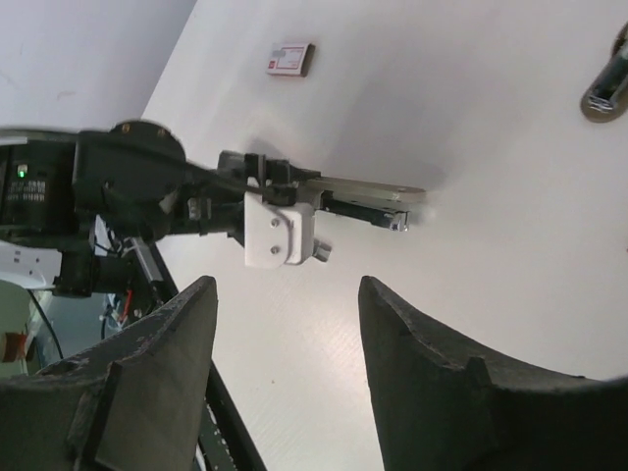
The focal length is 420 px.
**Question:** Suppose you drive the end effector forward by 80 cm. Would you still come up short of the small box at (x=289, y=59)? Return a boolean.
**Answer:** false

